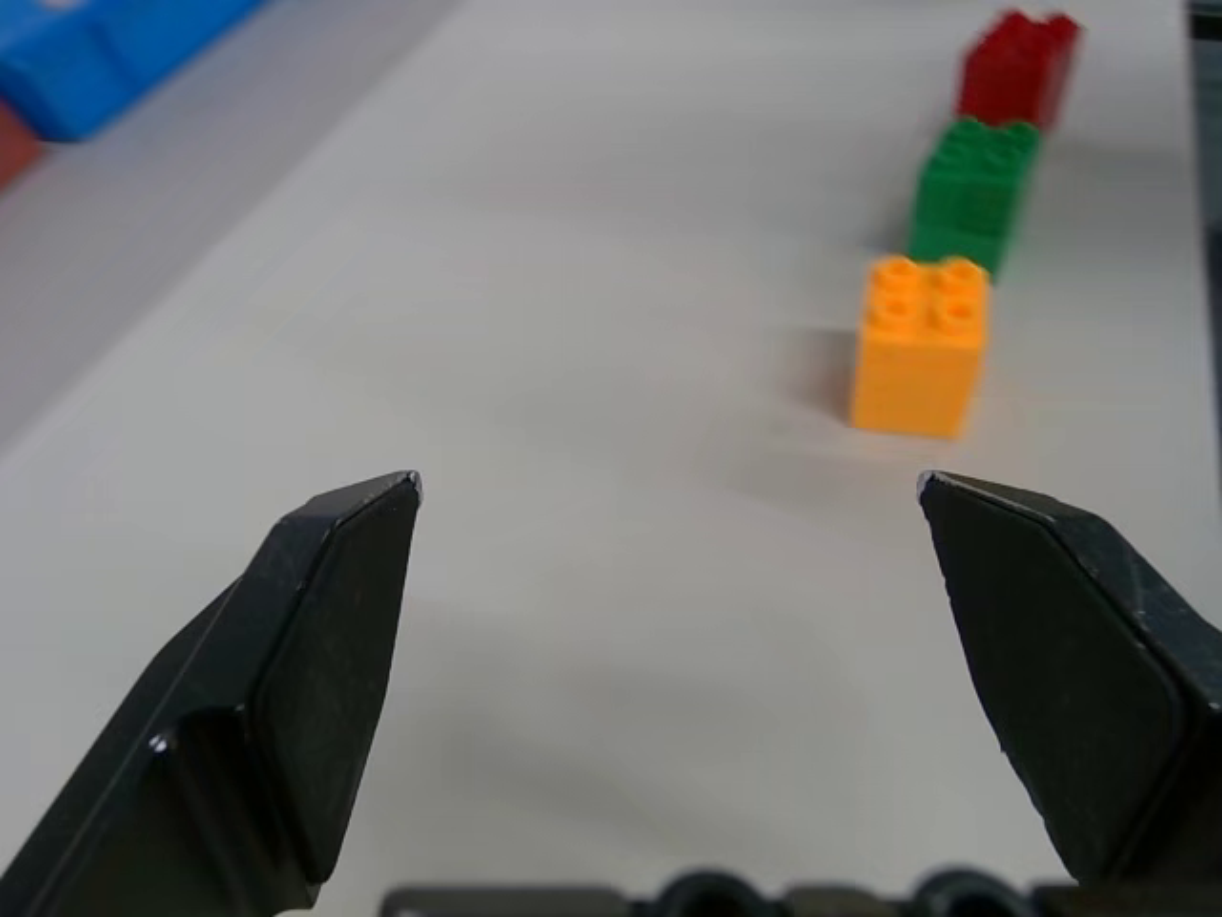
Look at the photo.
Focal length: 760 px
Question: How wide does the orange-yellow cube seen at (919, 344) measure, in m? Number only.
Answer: 0.030

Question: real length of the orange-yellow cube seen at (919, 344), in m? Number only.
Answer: 0.046

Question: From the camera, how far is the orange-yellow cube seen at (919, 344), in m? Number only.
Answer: 0.189

